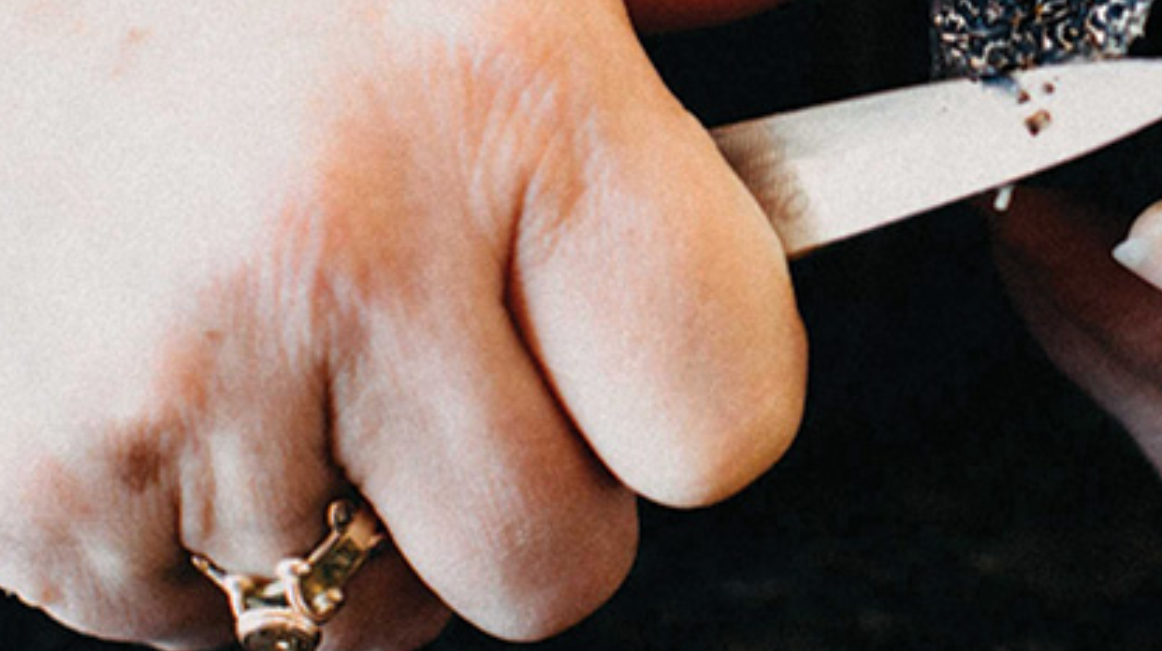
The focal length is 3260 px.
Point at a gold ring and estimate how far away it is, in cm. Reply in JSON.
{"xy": [298, 585], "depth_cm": 32.3}
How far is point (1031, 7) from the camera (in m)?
0.324
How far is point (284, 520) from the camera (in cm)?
31.8
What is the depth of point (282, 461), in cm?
31.2
